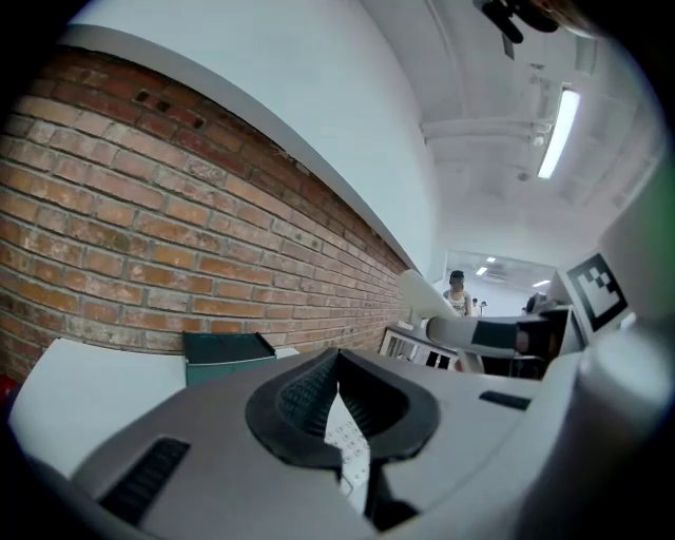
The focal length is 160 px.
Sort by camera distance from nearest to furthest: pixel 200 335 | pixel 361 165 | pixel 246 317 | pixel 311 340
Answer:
pixel 200 335, pixel 246 317, pixel 361 165, pixel 311 340

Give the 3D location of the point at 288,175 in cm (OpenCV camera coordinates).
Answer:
(-17.6, -33.7, 50.2)

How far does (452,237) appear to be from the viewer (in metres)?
2.536

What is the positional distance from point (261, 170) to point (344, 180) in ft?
0.942

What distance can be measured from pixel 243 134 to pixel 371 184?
54.2 centimetres

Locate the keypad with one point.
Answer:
[347, 457]

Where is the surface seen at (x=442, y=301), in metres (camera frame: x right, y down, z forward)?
(0.105, 0.031, 0.142)

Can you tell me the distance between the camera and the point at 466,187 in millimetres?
2183

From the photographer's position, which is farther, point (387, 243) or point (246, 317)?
point (387, 243)

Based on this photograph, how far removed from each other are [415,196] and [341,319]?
117.2cm

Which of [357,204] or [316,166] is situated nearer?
[316,166]

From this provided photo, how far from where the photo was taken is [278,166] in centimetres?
46.6

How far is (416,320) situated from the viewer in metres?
2.563

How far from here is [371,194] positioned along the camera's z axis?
67.8 cm

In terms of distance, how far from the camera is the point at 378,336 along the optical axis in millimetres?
1456

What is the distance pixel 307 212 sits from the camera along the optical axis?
0.599 meters

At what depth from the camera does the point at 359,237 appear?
90.5cm

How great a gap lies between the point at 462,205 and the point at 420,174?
2.041m
